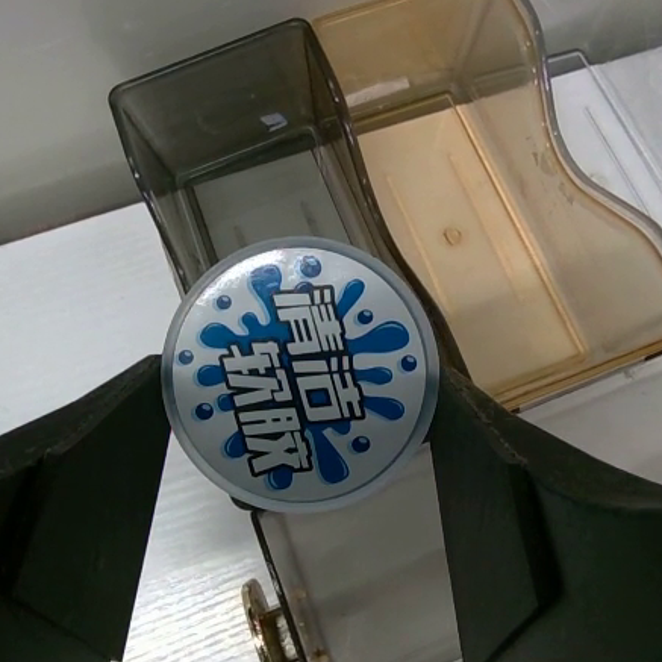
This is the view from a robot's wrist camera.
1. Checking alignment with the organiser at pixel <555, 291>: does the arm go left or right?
Right.
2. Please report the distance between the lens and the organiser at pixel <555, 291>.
10.3 inches.
